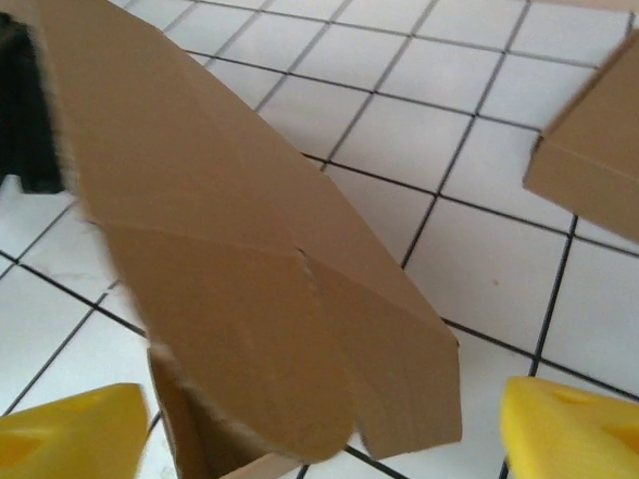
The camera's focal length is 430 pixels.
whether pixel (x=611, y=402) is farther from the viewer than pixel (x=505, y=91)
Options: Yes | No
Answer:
No
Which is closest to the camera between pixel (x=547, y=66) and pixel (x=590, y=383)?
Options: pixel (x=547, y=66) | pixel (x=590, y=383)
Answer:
pixel (x=590, y=383)
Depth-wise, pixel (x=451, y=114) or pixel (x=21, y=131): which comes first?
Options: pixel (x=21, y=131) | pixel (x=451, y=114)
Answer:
pixel (x=21, y=131)
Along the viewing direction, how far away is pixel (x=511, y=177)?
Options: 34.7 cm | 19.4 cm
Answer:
34.7 cm
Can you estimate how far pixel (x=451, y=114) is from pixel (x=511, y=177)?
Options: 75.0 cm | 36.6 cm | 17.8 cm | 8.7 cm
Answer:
8.7 cm
